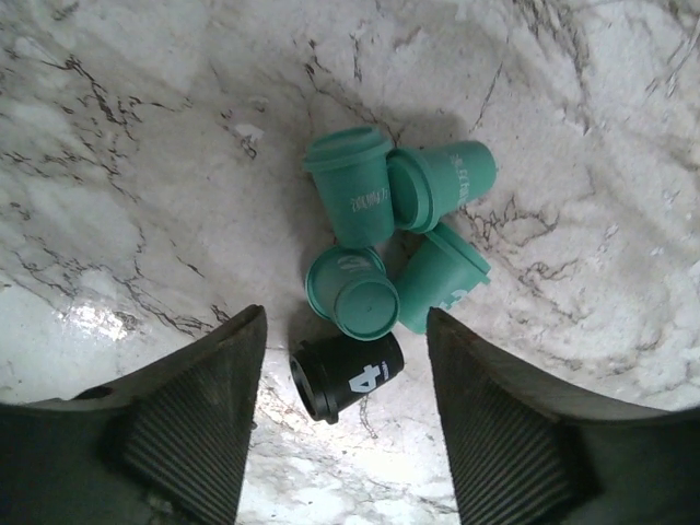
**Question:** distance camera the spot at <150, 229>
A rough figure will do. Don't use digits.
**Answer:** One hundred seventy-four millimetres.

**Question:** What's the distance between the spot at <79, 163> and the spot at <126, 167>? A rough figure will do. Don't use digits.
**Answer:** Seventeen millimetres.

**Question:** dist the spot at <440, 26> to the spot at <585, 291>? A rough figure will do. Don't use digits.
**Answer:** One hundred fifty-three millimetres.

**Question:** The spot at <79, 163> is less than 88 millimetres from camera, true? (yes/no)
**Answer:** No.

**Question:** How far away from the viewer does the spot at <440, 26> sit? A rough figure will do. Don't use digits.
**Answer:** One hundred eighty-seven millimetres.

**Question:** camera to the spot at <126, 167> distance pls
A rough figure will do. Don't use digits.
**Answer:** One hundred sixty-eight millimetres.

